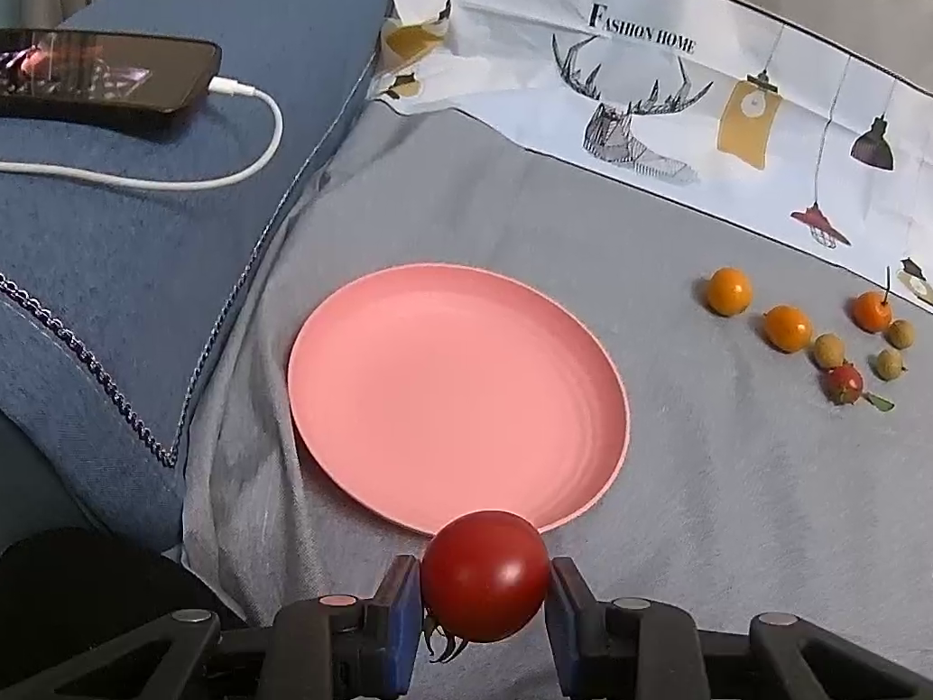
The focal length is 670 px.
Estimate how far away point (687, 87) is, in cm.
67.3
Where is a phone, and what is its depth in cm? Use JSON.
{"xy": [126, 81], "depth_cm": 26.1}
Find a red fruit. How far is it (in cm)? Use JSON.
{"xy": [844, 382], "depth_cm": 48.9}
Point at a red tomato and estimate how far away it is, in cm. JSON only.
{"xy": [487, 566], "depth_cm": 14.0}
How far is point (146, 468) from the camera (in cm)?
26.6
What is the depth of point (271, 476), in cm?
32.7
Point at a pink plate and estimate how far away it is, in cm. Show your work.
Pixel: (448, 391)
Opposite edges: (290, 401), (625, 393)
Apparent size = √((625 - 290)² + (401 - 393)²) = 335 px
Physical size ≈ 20.0 cm
Distance = focal length · physical size / apparent size = 670 · 20.0 / 335 = 40.0 cm
